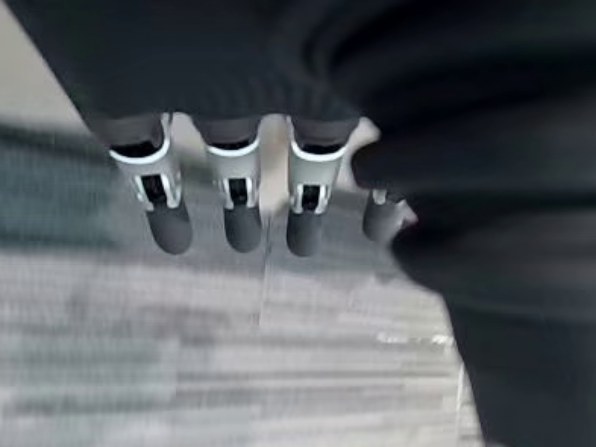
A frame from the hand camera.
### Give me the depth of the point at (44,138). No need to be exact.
49 cm

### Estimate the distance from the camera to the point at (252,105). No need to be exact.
10 cm

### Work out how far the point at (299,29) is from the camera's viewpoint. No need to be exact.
7 cm

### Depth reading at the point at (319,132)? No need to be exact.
14 cm

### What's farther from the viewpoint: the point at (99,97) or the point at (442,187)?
The point at (99,97)

